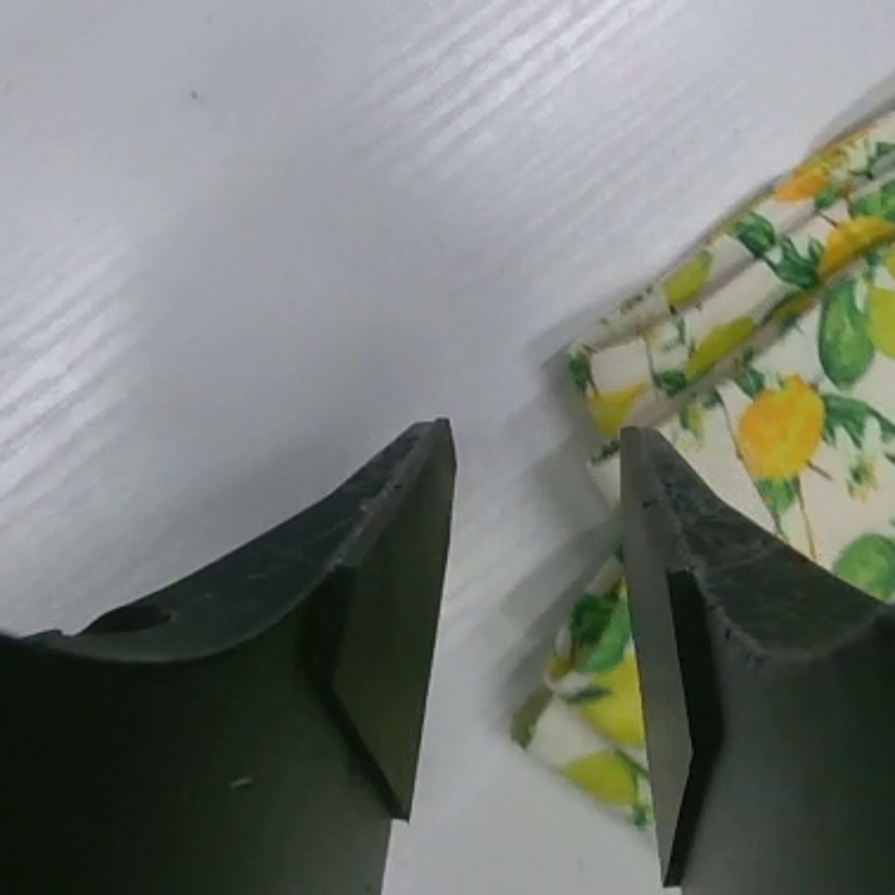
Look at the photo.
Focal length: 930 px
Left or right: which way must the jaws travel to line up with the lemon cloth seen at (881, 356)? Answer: right
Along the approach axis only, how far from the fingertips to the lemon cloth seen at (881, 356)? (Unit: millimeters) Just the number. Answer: 43
